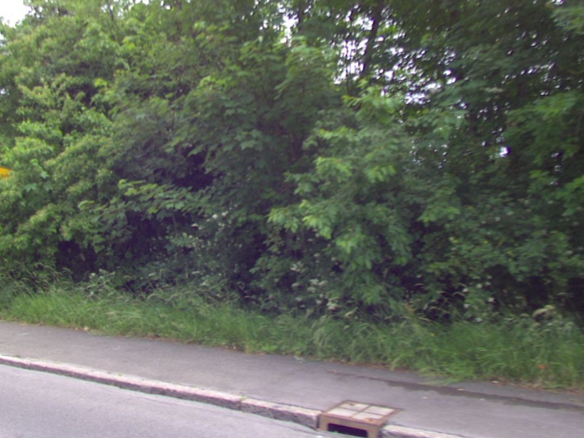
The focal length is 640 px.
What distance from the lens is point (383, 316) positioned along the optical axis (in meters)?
8.70

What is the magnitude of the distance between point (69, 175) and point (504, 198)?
267 inches

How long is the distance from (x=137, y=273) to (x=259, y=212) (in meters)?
2.78

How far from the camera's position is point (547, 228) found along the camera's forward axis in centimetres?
706

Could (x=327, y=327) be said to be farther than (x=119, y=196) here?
No

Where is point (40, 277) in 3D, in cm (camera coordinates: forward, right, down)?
(1175, -488, 111)

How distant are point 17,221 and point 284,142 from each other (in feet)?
19.1

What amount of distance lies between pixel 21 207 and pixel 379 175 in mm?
6617

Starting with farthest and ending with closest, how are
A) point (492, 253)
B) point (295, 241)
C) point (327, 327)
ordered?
point (295, 241), point (327, 327), point (492, 253)

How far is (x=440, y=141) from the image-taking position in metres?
7.66

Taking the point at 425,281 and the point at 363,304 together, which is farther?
the point at 425,281

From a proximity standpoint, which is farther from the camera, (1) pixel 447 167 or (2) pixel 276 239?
(2) pixel 276 239

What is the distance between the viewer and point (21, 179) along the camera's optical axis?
1061 centimetres

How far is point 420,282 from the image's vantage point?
8.89 metres

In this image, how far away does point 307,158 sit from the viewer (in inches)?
366

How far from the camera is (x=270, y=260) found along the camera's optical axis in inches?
396

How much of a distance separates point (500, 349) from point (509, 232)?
46.1 inches

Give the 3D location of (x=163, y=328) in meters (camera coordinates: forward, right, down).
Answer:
(8.75, -1.79, 1.50)

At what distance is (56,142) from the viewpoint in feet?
38.3

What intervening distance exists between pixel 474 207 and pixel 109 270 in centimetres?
685

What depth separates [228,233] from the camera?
36.2ft

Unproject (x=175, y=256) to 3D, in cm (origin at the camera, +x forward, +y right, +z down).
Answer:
(1110, -206, 64)

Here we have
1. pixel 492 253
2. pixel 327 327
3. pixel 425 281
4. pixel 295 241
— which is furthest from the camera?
pixel 295 241
